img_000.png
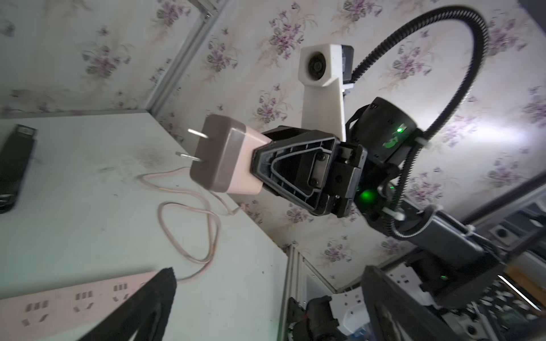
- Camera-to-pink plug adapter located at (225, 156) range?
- About 11.1 centimeters
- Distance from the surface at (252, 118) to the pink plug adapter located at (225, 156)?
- About 60.5 centimeters
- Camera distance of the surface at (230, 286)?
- About 46.7 centimeters
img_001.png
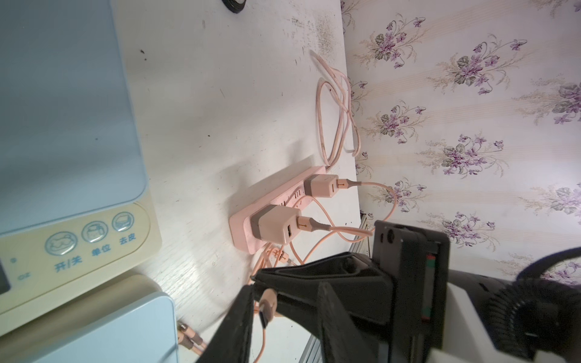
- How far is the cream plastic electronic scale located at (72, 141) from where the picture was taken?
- About 11.1 centimeters
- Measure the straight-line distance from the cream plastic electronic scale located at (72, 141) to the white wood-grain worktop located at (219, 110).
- About 13.4 centimeters
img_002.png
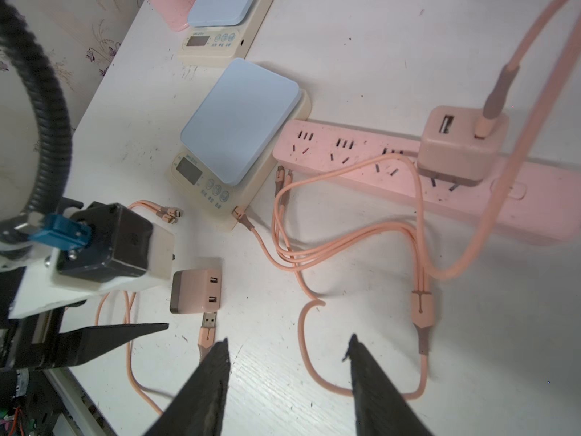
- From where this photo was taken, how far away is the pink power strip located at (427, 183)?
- About 18.8 centimeters
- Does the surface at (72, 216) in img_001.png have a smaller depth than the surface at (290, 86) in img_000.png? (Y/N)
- Y
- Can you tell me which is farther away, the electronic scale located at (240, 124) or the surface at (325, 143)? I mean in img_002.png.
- The electronic scale located at (240, 124)
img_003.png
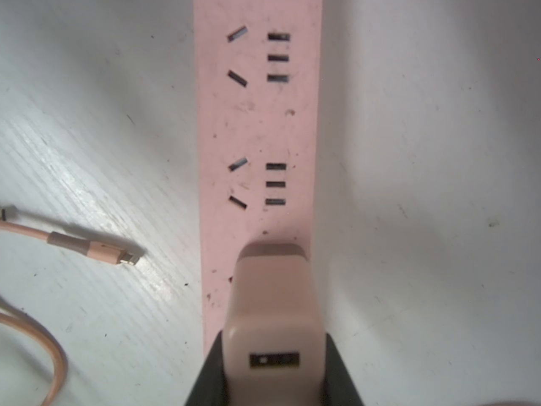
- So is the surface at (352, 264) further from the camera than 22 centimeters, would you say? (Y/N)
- N
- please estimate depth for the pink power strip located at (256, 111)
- About 8.6 centimeters
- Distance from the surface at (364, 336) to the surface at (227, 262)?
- About 8.2 centimeters
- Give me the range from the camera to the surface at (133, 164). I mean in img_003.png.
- About 11.4 centimeters
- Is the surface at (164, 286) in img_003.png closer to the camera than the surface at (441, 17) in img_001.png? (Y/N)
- Y
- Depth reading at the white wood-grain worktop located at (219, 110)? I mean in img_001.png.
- About 22.7 centimeters
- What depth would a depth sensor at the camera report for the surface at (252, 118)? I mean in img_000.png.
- About 69.3 centimeters
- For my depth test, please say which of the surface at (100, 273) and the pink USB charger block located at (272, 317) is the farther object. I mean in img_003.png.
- The surface at (100, 273)
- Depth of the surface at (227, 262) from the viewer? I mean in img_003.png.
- About 9.7 centimeters
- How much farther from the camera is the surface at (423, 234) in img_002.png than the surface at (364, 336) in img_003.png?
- 6.0 centimeters
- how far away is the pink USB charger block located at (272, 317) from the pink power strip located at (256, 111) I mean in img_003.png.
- About 5.4 centimeters
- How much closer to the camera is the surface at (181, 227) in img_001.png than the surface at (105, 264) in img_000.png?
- 13.1 centimeters
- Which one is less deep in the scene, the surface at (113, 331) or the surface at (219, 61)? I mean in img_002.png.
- The surface at (113, 331)
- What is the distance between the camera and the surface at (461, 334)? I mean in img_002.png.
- About 17.8 centimeters
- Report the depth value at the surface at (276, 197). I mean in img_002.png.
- About 26.0 centimeters
